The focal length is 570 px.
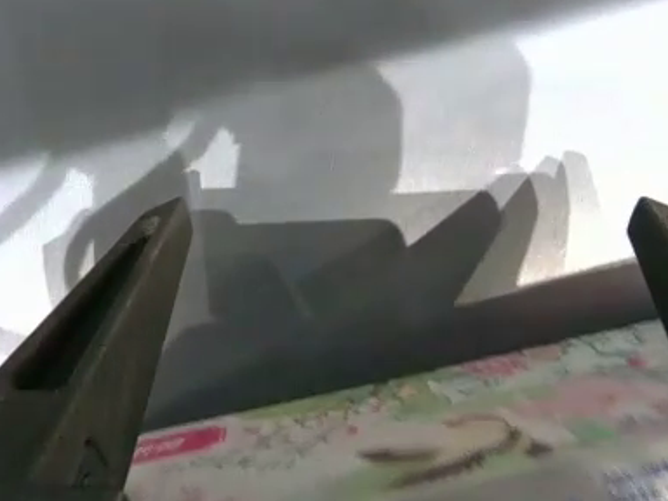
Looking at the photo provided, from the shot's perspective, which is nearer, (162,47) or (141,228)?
(141,228)

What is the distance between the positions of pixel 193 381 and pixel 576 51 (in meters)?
0.14

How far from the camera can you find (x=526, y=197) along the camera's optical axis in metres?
0.16

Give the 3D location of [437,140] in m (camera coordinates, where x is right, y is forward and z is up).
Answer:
(0.028, 0.149, 0.029)

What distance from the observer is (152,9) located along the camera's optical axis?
141mm

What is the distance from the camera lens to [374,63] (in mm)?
146

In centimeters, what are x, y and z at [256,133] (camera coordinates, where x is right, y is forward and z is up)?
(-1.9, 14.5, 3.0)

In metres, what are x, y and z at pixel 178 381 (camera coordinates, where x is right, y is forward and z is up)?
(-0.043, 0.161, -0.036)

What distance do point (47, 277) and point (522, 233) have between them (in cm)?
12.6

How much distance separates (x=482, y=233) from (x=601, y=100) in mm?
49

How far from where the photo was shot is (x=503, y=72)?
14.9cm

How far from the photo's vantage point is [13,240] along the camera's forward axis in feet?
0.47

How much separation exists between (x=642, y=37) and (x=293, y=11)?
3.78 inches

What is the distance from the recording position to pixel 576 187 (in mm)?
155

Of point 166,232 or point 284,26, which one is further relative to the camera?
point 284,26

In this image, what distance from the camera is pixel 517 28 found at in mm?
149

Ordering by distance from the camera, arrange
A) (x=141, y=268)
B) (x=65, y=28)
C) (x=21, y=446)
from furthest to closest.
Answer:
(x=65, y=28)
(x=141, y=268)
(x=21, y=446)

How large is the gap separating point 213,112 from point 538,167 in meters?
0.09

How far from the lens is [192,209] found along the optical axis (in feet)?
0.48

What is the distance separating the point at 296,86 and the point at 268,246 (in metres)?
0.04

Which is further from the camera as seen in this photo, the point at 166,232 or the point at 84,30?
the point at 84,30

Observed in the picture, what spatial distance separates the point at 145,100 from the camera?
5.58 inches

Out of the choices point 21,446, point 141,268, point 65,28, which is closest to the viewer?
point 21,446
